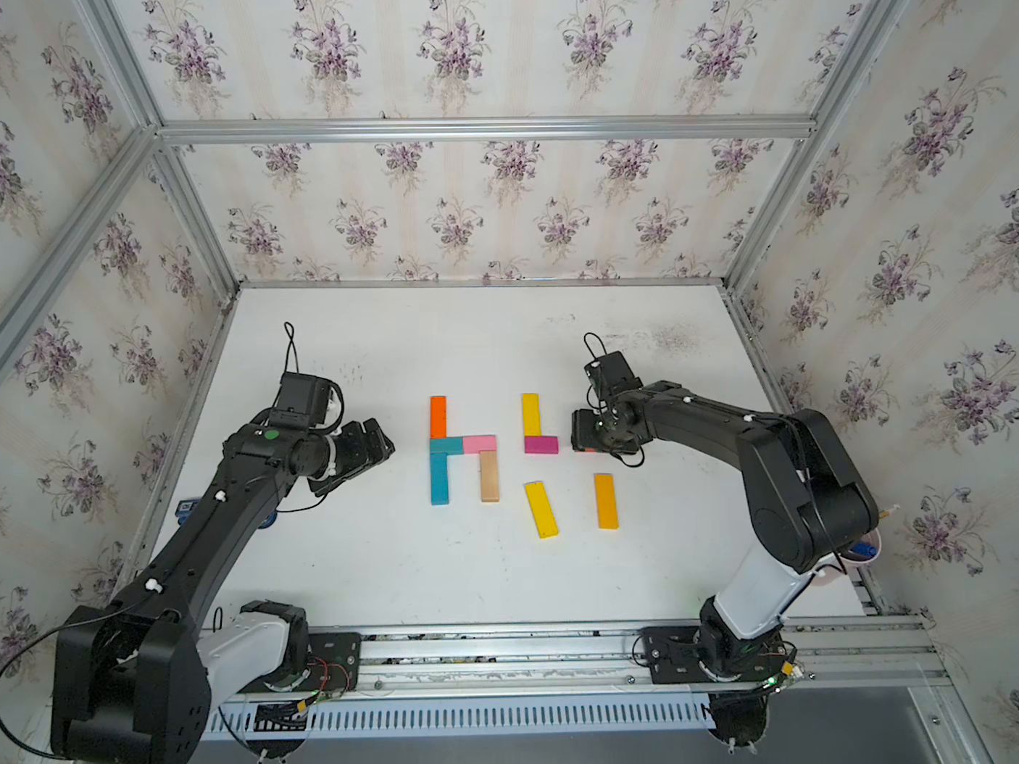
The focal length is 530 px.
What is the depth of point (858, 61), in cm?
86.4
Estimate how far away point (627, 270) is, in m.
1.264
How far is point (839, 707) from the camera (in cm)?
72.3
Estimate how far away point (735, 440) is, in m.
0.512
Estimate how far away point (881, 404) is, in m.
0.865
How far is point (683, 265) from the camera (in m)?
1.259
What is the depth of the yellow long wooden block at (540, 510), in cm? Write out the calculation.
Opposite edges: (532, 481), (549, 538)
True size: about 9.5 cm
Size in pixels = sqrt((549 - 532)^2 + (538 - 481)^2) = 59 px
Distance = focal length * true size / size in pixels = 530 * 9.5 / 59 = 85.3 cm
